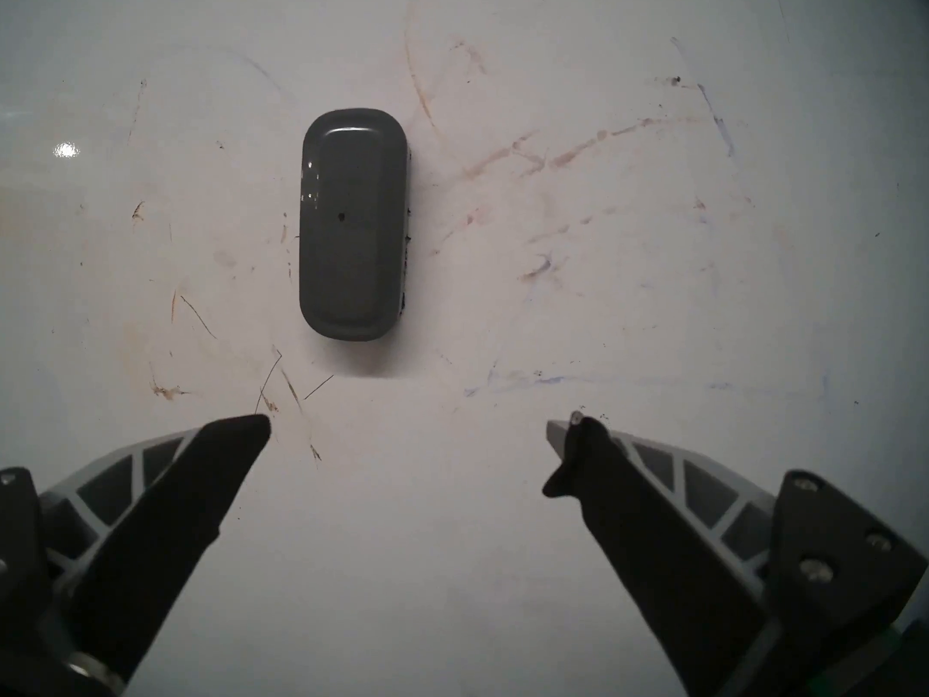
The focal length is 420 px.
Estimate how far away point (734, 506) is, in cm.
6.1
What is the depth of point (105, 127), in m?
0.272
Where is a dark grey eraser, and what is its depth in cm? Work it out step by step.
Pixel: (353, 228)
Endpoints: (349, 340), (357, 108)
Size in pixels = √((357 - 349)² + (340 - 108)²) = 232 px
Real size ≈ 12.5 cm
Depth = focal length · real size / size in pixels = 420 · 12.5 / 232 = 22.6 cm
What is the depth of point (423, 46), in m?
0.225
